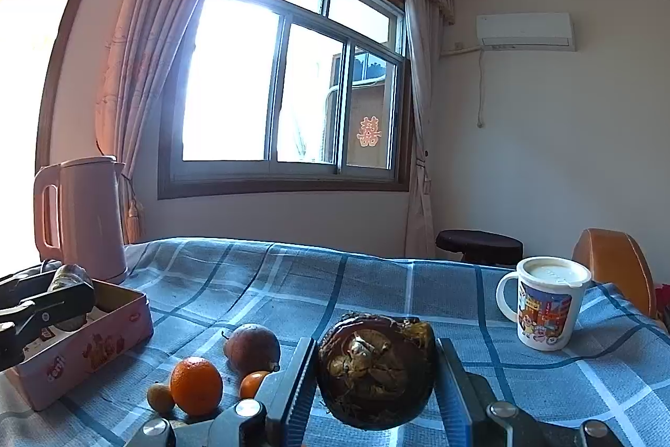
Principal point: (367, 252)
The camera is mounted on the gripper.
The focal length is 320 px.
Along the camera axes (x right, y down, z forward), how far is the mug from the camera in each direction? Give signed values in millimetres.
(198, 26, 318)

